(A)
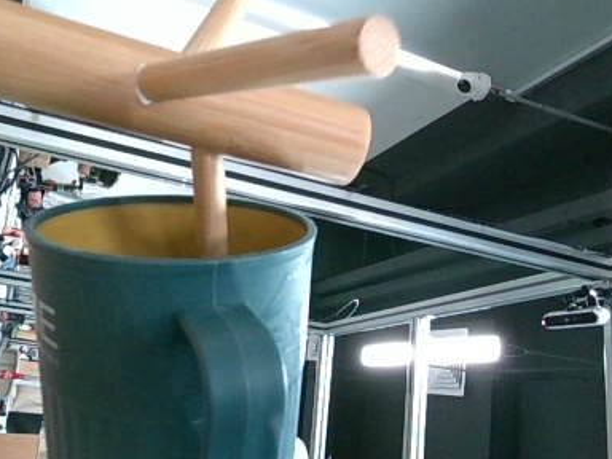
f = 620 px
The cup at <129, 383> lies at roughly 14 centimetres from the camera.
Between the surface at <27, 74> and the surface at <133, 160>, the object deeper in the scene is the surface at <133, 160>.
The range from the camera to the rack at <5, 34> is 15 centimetres.
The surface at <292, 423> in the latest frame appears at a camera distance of 15 centimetres.
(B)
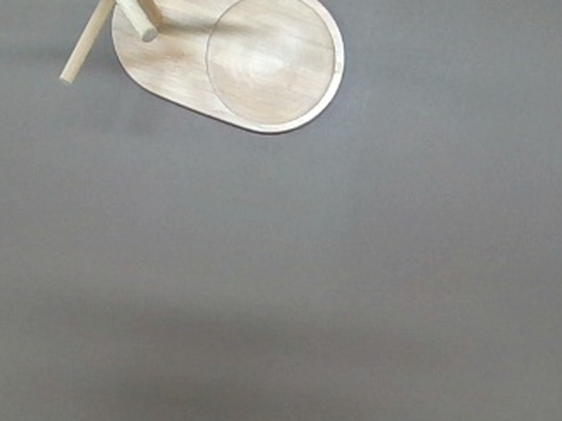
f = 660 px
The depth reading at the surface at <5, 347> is 63 centimetres.
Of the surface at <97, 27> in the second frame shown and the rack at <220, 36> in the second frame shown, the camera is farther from the rack at <220, 36> in the second frame shown.
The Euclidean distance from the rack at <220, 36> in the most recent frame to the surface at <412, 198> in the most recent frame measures 24 centimetres.
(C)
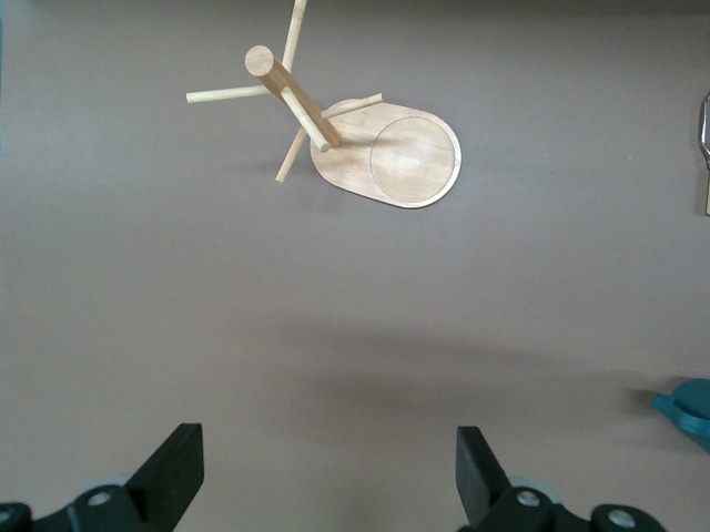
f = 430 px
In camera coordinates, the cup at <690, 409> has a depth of 53 centimetres.
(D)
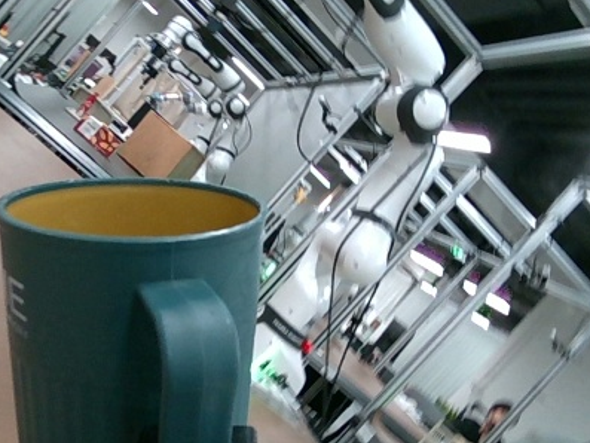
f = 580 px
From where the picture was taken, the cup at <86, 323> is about 13 centimetres away.
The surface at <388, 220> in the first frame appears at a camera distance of 93 centimetres.
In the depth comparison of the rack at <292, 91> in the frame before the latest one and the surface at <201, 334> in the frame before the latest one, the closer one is the rack at <292, 91> in the frame before the latest one.
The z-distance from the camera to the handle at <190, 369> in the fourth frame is 12 centimetres.
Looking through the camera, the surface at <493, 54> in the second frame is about 63 centimetres away.
